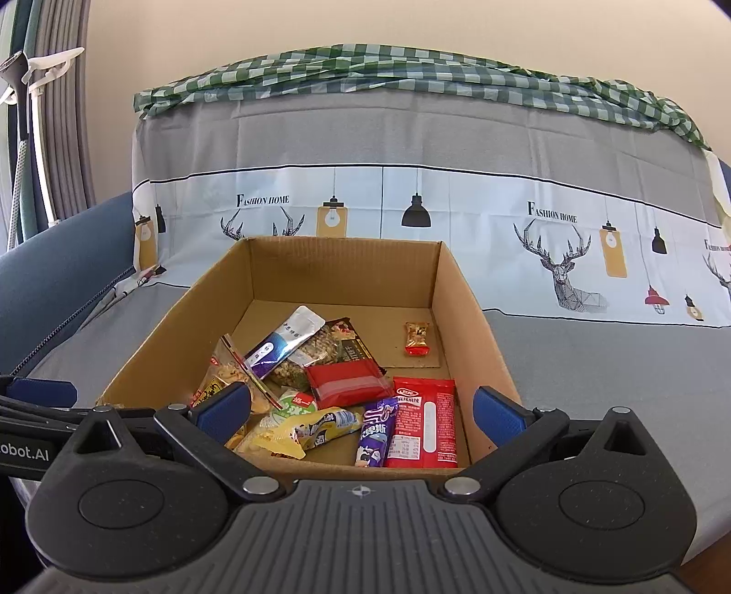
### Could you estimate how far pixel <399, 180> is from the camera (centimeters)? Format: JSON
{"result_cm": 64.5}

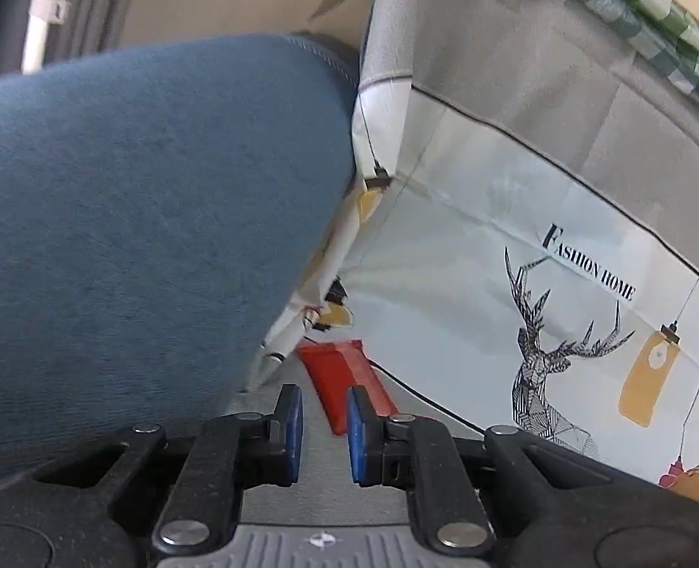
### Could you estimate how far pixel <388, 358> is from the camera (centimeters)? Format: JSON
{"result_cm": 39.8}

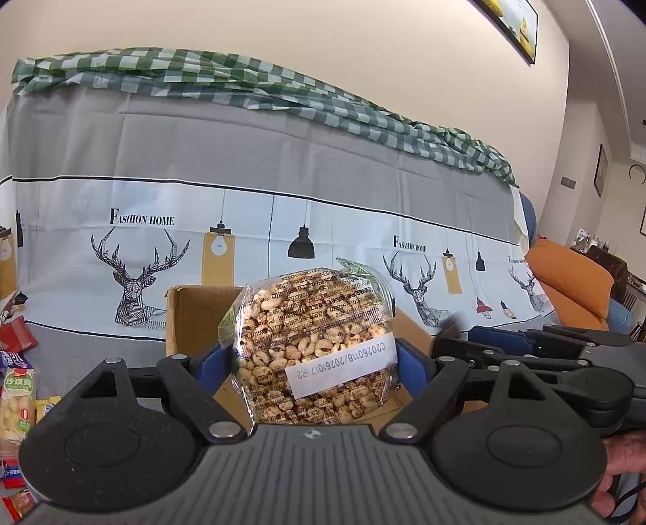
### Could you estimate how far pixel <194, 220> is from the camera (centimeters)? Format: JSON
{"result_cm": 51.3}

